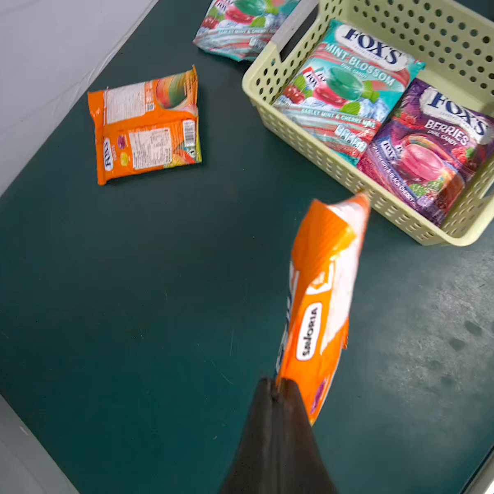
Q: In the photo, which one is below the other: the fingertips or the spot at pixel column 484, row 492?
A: the spot at pixel column 484, row 492
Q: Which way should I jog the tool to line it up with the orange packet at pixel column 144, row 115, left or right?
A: left
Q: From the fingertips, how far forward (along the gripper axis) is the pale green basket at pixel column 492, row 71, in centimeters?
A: 30.8 centimeters
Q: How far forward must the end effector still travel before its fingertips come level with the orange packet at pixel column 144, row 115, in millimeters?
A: 331 millimeters
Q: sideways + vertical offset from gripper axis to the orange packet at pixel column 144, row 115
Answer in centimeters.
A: left 17.6 centimeters / up 5.9 centimeters
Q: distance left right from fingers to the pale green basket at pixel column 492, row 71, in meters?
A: right 0.251 meters
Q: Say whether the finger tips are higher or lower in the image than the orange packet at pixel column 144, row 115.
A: lower
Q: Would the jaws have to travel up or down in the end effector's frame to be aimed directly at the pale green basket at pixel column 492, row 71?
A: up
